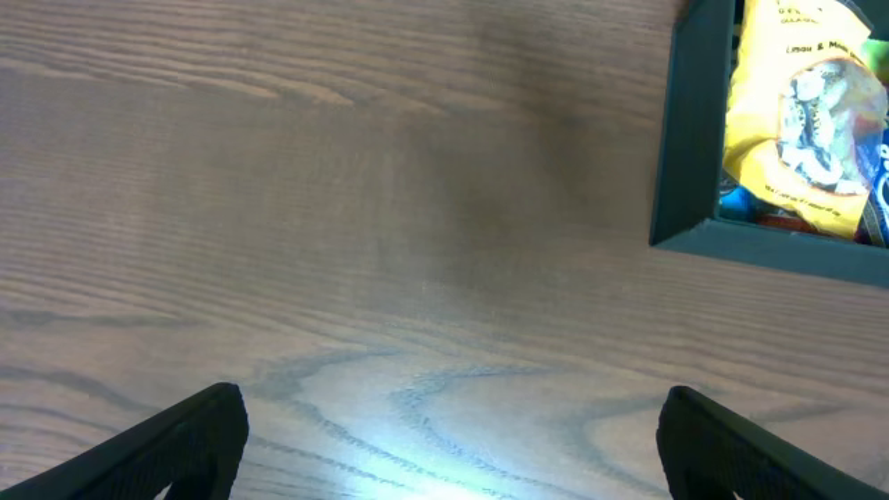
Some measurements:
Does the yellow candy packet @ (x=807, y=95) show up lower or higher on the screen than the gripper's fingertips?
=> higher
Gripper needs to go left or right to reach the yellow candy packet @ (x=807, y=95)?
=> right
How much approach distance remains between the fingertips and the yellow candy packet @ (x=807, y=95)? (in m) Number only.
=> 0.204
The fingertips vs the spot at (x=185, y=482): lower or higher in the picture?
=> higher
